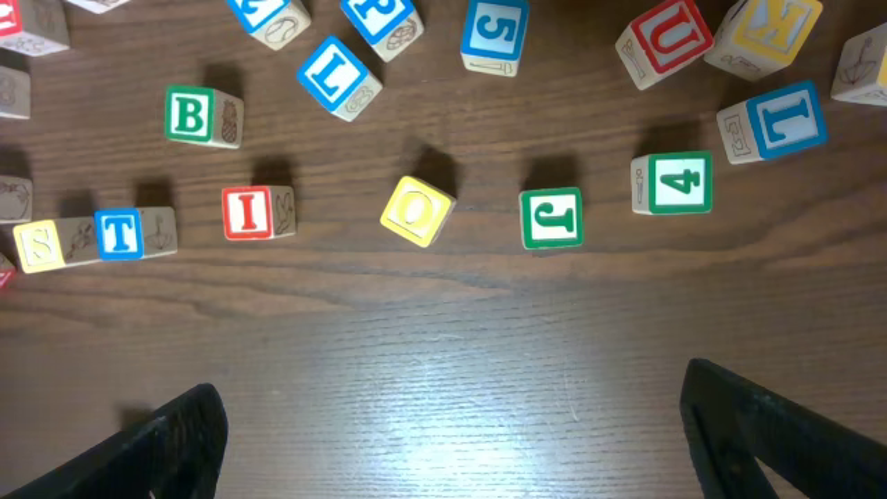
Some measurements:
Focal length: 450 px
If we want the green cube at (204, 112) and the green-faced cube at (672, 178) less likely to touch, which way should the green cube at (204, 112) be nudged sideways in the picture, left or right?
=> left
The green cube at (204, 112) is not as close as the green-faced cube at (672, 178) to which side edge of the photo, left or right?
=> right
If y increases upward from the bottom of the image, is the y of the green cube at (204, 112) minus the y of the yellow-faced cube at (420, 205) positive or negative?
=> positive
